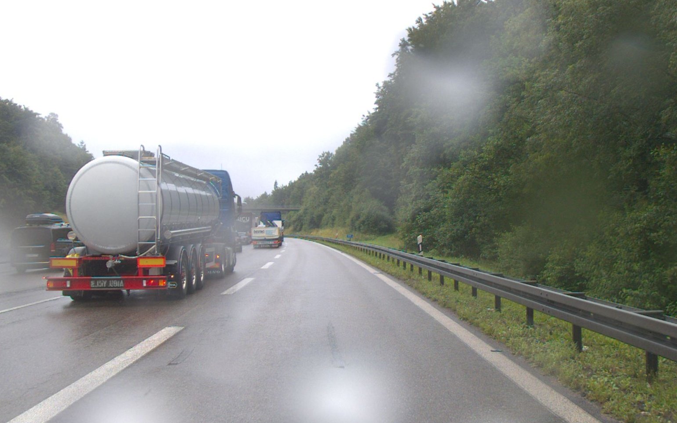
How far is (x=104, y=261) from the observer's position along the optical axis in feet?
53.5

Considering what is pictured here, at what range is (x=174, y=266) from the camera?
1444 cm

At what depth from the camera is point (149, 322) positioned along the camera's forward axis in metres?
12.0

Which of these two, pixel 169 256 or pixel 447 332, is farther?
pixel 169 256

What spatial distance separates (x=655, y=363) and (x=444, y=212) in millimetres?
37408

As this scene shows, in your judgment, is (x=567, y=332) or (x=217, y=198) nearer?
(x=567, y=332)

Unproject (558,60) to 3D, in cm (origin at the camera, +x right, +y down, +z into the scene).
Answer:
(683, -444, 2216)

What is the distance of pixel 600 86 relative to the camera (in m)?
18.9

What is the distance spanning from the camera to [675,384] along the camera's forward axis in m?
6.77

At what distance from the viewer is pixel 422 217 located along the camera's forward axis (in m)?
46.9

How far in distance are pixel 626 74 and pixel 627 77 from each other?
122 millimetres

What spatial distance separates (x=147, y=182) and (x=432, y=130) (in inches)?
1482

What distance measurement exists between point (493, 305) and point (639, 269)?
20.1 ft

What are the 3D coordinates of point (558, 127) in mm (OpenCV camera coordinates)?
(6005, -2193, 19488)

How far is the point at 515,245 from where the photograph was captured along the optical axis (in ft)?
98.2

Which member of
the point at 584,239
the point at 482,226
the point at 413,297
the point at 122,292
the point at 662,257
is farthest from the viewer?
the point at 482,226

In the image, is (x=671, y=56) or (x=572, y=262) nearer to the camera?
(x=671, y=56)

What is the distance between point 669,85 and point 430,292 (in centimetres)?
868

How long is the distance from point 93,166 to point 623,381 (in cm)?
1127

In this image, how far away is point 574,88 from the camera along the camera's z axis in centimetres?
1913

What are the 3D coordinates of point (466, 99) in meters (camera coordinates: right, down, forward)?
(8.22, -6.89, 45.94)

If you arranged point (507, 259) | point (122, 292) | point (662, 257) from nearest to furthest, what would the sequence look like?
point (122, 292)
point (662, 257)
point (507, 259)

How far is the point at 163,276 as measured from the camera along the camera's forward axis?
14269 millimetres
